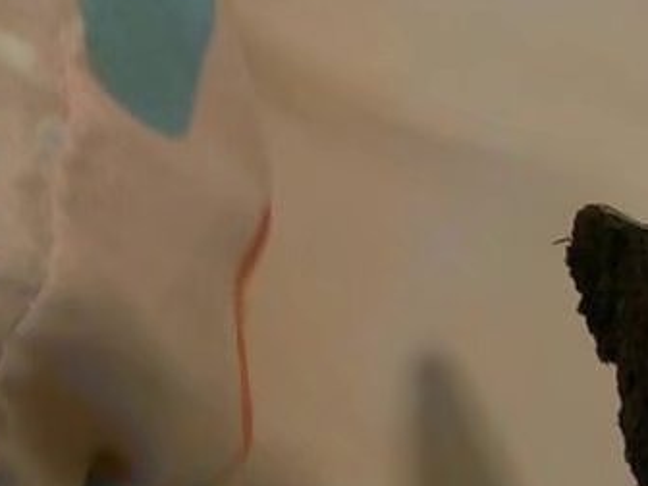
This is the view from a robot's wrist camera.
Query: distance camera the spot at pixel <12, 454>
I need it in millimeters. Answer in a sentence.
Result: The z-distance from the camera to the spot at pixel <12, 454> is 64 mm.
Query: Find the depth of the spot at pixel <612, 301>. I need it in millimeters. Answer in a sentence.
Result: From the viewpoint of this photo, the spot at pixel <612, 301> is 99 mm away.
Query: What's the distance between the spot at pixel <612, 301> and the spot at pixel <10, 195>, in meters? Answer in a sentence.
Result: The estimated distance from the spot at pixel <10, 195> to the spot at pixel <612, 301> is 0.072 m.
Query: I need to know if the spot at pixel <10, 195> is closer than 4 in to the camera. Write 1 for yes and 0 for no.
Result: 1
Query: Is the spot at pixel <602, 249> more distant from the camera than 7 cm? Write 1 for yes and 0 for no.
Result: 1
